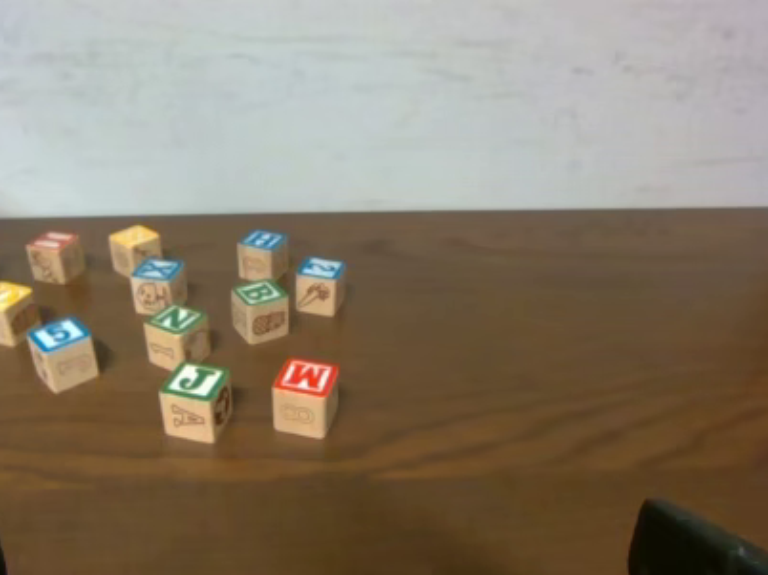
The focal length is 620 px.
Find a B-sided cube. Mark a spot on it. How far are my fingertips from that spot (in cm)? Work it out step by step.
Where the fingertips would meet: pixel (302, 568), depth ≈ 9.5 cm
B-sided cube: pixel (197, 392), depth ≈ 32.8 cm
Ahead = object depth - fingertip depth = 32.8 - 9.5 = 23.3 cm
Right of the fingertips ≈ -5.6 cm
Down from the fingertips ≈ -0.7 cm
Total distance = √(ahead² + right² + down²) = √(23.3² + (-5.6)² + (-0.7)²) = 24.0 cm
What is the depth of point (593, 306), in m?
0.47
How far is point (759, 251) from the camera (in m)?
0.55
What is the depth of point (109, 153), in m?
0.57
